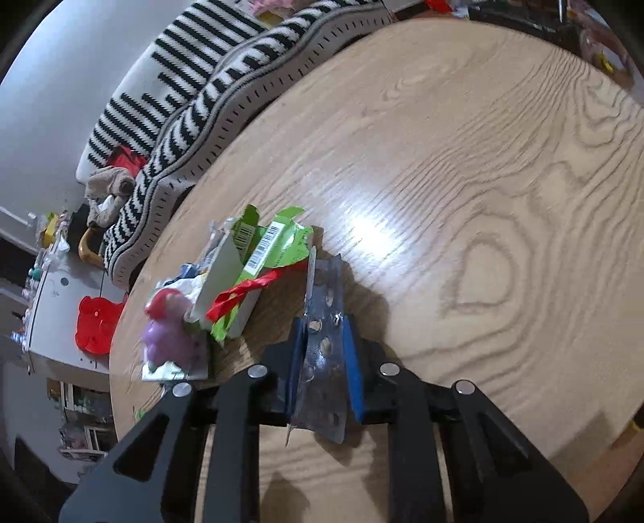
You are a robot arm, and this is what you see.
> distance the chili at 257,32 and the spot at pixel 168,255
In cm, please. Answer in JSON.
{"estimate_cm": null}
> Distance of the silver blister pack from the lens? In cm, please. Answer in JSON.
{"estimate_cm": 11.5}
